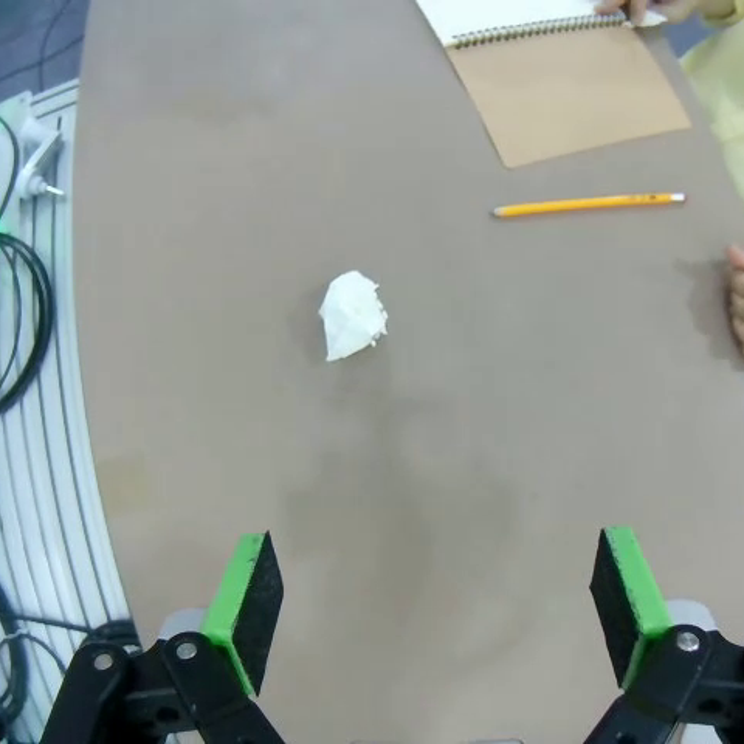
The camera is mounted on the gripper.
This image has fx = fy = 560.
The width across the paper near column 354, row 313 works out to 4.3 centimeters.
In this image, the depth of the spiral notebook is roughly 45.7 centimeters.
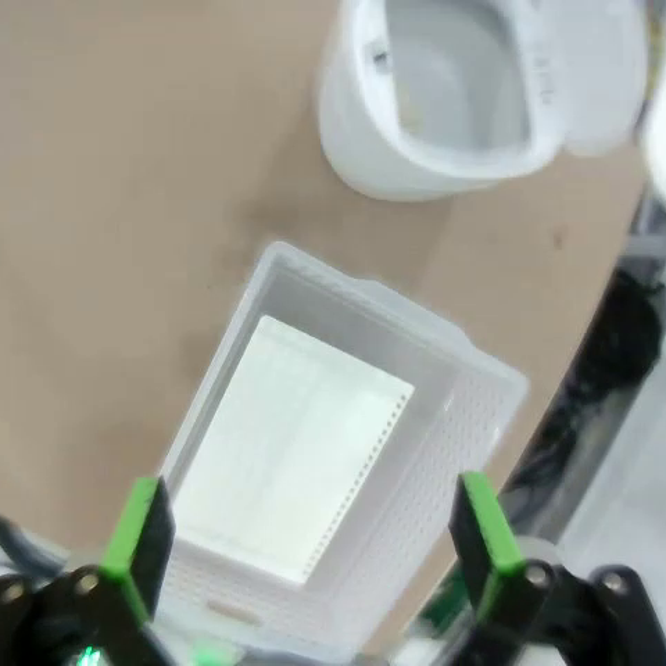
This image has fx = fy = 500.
The width across the spiral notebook works out to 13.8 centimeters.
In this image, the depth of the spiral notebook is roughly 40.5 centimeters.
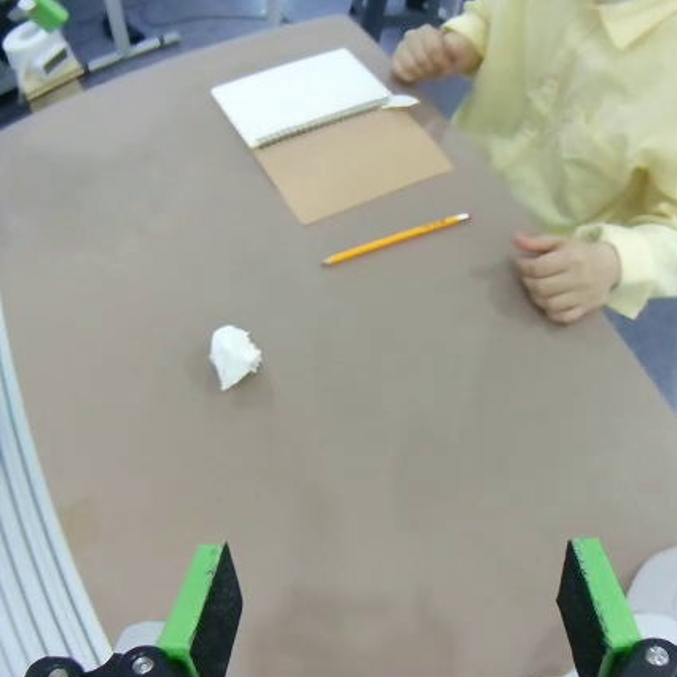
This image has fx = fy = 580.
In this image, the depth of the spiral notebook near column 320, row 131 is roughly 66.7 centimeters.
